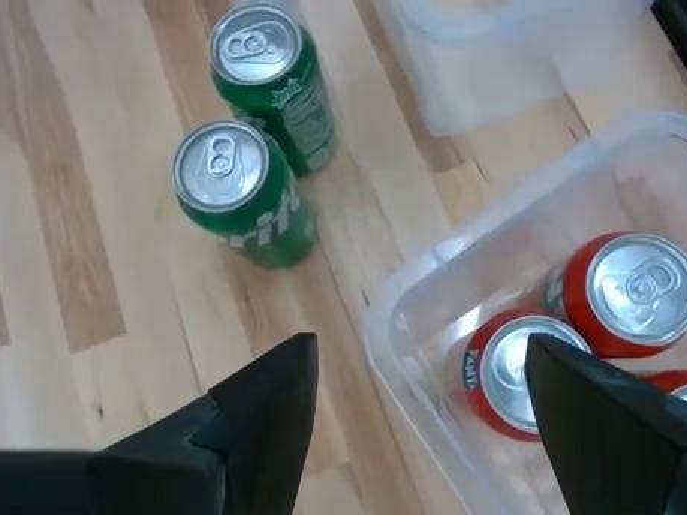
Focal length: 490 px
Q1. Suppose something hits the carried can located at (624, 291) on the side opposite the green can located at (241, 199). Does the carried can located at (624, 291) move left or right in the image?
A1. Left

Q2. If the photo were cut vertically halfway between the green can located at (241, 199) and the carried can located at (624, 291), would the green can located at (241, 199) be on the left or right piece?
A2. Left

Q3. In top-left-origin pixel coordinates, is the y of the green can located at (241, 199) minus the y of the carried can located at (624, 291) positive or negative?
A3. Negative

